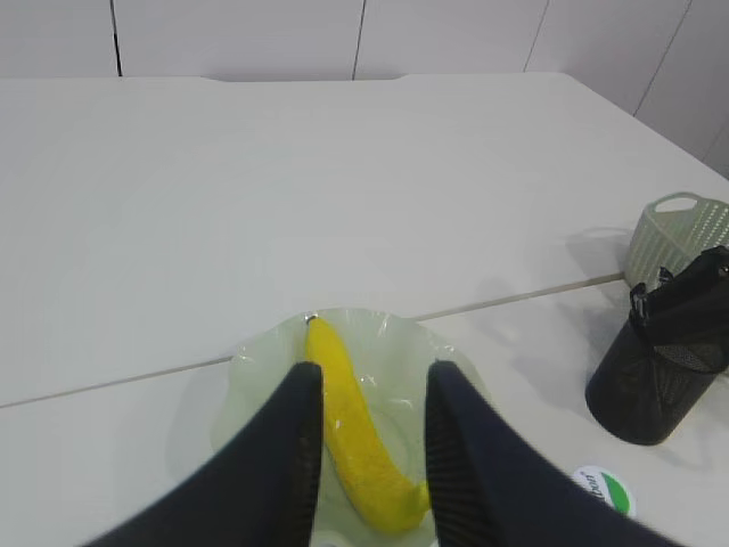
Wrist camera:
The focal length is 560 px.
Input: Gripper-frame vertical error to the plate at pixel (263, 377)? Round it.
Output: 18 cm down
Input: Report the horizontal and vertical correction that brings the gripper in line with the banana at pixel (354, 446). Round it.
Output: 1 cm to the left, then 21 cm down
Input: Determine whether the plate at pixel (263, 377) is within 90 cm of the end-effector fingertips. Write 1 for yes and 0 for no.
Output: 1
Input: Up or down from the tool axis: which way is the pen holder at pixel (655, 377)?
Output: down
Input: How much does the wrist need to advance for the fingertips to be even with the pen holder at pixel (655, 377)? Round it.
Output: 29 cm
